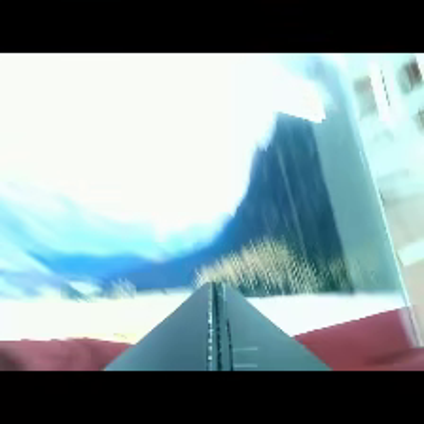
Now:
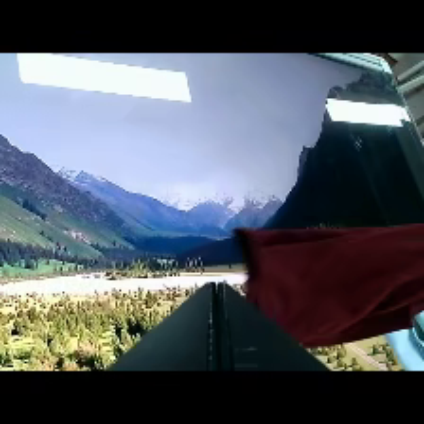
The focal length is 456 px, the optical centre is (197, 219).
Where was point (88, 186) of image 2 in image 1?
out of view
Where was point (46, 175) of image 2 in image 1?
out of view
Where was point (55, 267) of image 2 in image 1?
out of view
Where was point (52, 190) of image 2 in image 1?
out of view
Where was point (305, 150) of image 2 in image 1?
[261, 156]
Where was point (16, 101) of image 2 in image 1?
out of view
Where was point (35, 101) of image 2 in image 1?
out of view
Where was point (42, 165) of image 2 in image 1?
out of view
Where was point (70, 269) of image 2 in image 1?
out of view
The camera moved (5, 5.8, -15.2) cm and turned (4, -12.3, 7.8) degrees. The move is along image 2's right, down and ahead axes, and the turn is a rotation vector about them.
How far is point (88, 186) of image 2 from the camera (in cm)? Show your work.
Same point in image 1: out of view, so can't triangulate
Estimated depth ≈ 62.8 cm
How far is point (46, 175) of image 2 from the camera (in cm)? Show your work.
Same point in image 1: out of view, so can't triangulate
Estimated depth ≈ 60.5 cm
